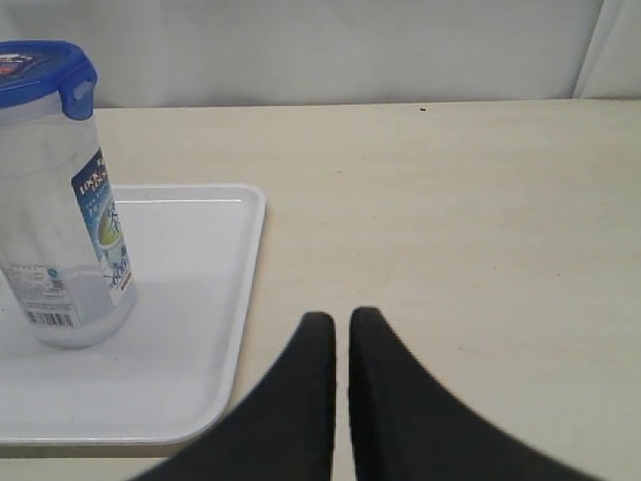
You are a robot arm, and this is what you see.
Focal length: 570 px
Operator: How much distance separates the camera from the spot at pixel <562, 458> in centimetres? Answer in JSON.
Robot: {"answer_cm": 30.6}
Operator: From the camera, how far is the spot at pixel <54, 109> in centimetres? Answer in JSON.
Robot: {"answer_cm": 27.3}
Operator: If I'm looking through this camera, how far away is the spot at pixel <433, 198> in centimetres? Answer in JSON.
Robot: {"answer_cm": 50.5}
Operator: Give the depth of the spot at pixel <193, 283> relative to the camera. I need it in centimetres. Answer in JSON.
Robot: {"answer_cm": 42.2}
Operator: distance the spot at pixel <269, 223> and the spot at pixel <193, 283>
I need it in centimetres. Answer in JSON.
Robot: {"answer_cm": 9.1}
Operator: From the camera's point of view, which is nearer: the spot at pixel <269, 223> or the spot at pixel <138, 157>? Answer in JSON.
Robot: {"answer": "spot at pixel <269, 223>"}
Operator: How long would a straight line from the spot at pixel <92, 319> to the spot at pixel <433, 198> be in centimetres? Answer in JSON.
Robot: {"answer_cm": 29.5}
